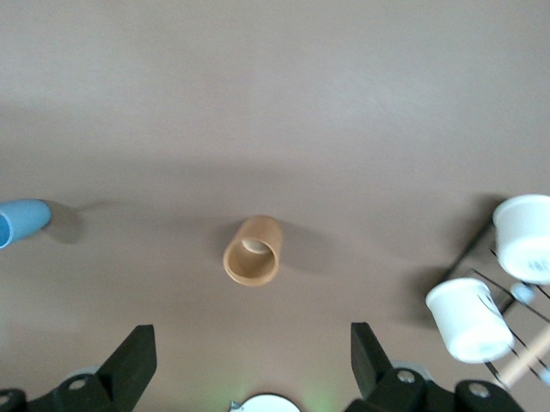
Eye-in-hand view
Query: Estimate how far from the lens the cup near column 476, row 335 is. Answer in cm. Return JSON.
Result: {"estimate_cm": 44.4}
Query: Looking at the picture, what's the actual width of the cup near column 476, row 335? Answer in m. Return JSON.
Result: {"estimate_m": 0.087}
